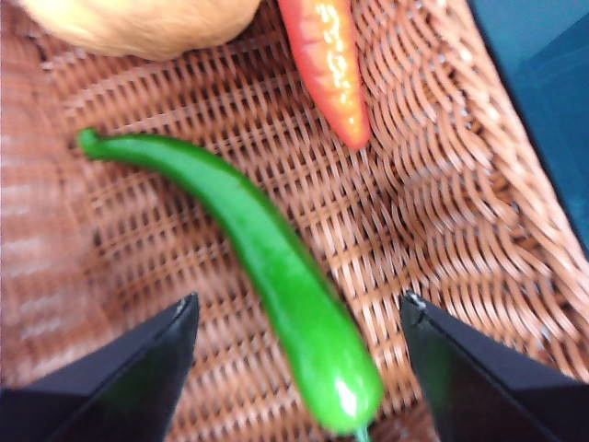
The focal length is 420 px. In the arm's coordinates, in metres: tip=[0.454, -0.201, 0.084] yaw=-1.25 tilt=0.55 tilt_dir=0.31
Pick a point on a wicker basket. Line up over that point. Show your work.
Wicker basket: at (444, 211)
Going straight down, the gripper lands at: (301, 305)
Gap right in the picture ~ 0.060 m
Gap up in the picture ~ 0.038 m
Picture right, in the arm's axes = (cos(yaw), sin(yaw)) = (cos(-1.25), sin(-1.25)) = (0.315, -0.949)
Picture up, in the arm's axes = (-sin(yaw), cos(yaw)) = (0.949, 0.315)
Move = gap right * picture right + gap up * picture up = 0.060 * (0.315, -0.949) + 0.038 * (0.949, 0.315) = (0.055, -0.045) m
Target = tip + move = (0.454, -0.201) + (0.055, -0.045) = (0.509, -0.246) m
Distance to move = sqrt(0.055**2 + (-0.045)**2) = 0.071 m
Lined up already (within 0.02 m)? 0.071 >= 0.02, so no
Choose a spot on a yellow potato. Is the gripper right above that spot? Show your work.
Yellow potato: at (154, 29)
Going straight down, the gripper lands at: (301, 305)
Gap right in the picture ~ -0.057 m
Gap up in the picture ~ 0.107 m
Picture right, in the arm's axes = (cos(yaw), sin(yaw)) = (cos(-1.25), sin(-1.25)) = (0.315, -0.949)
Picture up, in the arm's axes = (-sin(yaw), cos(yaw)) = (0.949, 0.315)
Move = gap right * picture right + gap up * picture up = -0.057 * (0.315, -0.949) + 0.107 * (0.949, 0.315) = (0.084, 0.088) m
Target = tip + move = (0.454, -0.201) + (0.084, 0.088) = (0.538, -0.113) m
Distance to move = sqrt(0.084**2 + 0.088**2) = 0.122 m
Lined up (within 0.02 m)? 0.122 >= 0.02, so no
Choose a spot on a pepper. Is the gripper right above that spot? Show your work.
Pepper: at (319, 25)
Going straight down, the gripper lands at: (301, 305)
Gap right in the picture ~ 0.009 m
Gap up in the picture ~ 0.113 m
Picture right, in the arm's axes = (cos(yaw), sin(yaw)) = (cos(-1.25), sin(-1.25)) = (0.315, -0.949)
Picture up, in the arm's axes = (-sin(yaw), cos(yaw)) = (0.949, 0.315)
Move = gap right * picture right + gap up * picture up = 0.009 * (0.315, -0.949) + 0.113 * (0.949, 0.315) = (0.110, 0.027) m
Target = tip + move = (0.454, -0.201) + (0.110, 0.027) = (0.564, -0.174) m
Distance to move = sqrt(0.110**2 + 0.027**2) = 0.113 m
Lined up (within 0.02 m)? 0.113 >= 0.02, so no
